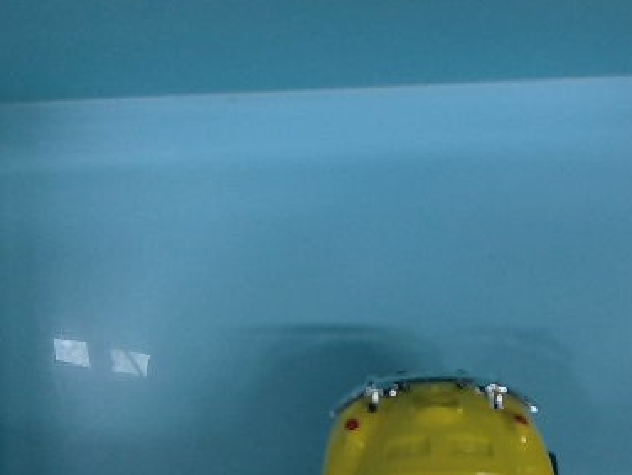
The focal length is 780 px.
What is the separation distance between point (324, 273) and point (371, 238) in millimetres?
15

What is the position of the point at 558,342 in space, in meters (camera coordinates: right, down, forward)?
(0.059, 0.026, 0.185)

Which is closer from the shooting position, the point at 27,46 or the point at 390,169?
the point at 27,46

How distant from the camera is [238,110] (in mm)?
202

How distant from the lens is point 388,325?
0.193m

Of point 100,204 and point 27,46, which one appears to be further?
point 100,204

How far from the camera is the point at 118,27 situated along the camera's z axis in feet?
0.510

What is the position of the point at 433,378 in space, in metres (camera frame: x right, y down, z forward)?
(0.023, 0.027, 0.147)

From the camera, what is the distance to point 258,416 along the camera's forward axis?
20.0cm

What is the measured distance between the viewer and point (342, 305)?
0.640 ft

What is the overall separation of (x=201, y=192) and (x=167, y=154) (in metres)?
0.014

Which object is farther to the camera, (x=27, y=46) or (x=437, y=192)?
(x=437, y=192)

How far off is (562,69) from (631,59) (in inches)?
0.61

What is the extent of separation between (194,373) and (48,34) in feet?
0.295

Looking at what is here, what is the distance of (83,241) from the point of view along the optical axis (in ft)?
0.685

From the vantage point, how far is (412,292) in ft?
0.629

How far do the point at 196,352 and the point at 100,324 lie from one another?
2.7 centimetres

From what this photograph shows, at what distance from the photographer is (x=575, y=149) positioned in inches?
7.29

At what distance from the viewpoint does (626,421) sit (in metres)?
0.182

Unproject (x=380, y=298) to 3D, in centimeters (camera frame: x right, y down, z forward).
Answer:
(1.6, 1.5, 19.3)

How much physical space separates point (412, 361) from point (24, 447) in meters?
0.106
